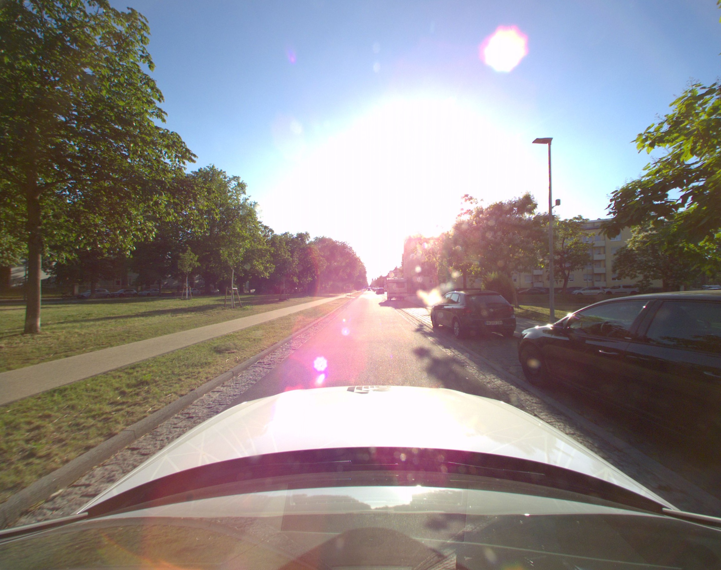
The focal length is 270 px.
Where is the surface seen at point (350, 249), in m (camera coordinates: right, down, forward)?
(-3.57, -8.18, 65.32)

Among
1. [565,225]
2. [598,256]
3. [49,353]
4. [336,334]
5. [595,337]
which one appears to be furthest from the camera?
[598,256]

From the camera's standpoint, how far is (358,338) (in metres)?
8.11

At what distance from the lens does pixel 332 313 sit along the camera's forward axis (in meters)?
17.7

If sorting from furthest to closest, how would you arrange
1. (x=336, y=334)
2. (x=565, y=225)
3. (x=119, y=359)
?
(x=565, y=225)
(x=336, y=334)
(x=119, y=359)

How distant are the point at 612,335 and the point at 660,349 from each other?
50cm

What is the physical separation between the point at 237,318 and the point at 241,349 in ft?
23.3

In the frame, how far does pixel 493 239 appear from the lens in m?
12.7

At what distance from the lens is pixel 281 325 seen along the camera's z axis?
36.3ft

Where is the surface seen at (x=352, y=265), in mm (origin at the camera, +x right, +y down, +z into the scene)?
(-3297, -4220, 65136)

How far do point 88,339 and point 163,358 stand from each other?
11.1 ft

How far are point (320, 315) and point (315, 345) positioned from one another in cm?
805

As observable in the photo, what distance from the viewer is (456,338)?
26.6 ft

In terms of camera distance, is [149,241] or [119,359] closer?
[119,359]

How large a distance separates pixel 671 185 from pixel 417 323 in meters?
8.42

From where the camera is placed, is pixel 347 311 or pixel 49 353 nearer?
pixel 49 353

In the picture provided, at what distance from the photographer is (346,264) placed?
211 feet

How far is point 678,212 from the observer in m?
7.37

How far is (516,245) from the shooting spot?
40.7ft

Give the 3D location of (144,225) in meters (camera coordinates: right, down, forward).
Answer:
(-7.43, -1.94, 9.07)

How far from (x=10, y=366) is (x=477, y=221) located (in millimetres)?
17508

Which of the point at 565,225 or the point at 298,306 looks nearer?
the point at 298,306

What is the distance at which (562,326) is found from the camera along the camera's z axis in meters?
3.53
